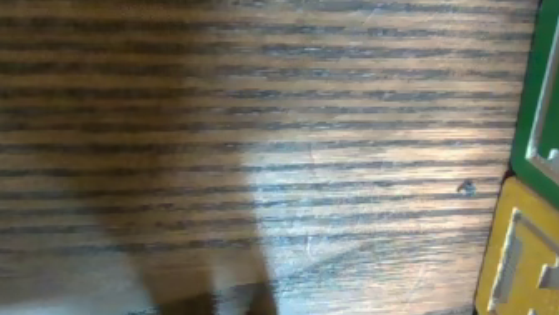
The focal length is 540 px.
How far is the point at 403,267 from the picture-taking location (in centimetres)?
9.6

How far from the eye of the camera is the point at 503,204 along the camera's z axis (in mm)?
93

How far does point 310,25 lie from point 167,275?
1.74 inches

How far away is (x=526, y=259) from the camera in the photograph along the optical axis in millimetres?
87

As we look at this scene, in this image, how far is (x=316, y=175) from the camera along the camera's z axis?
0.083 meters

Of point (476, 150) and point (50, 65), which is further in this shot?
point (476, 150)

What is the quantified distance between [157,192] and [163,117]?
0.012 metres

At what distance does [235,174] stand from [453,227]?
0.040 metres

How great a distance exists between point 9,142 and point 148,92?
0.020 meters

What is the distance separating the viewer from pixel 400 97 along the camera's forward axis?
0.264 feet

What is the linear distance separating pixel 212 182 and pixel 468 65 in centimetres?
4.1

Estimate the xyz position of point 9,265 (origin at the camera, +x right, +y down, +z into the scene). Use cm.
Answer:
(-4.0, 1.6, 7.7)

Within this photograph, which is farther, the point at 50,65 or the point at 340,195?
the point at 340,195

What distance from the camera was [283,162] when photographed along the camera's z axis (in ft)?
0.265

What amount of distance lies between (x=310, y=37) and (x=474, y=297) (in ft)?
0.201

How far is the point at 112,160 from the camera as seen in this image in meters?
0.074

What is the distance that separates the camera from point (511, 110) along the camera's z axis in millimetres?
87

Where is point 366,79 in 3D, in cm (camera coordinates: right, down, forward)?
(1.2, -1.1, 7.8)

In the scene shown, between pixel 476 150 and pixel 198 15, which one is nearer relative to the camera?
pixel 198 15

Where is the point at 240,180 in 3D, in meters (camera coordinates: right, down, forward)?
(-0.006, 0.003, 0.080)

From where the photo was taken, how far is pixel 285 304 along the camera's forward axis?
0.094m
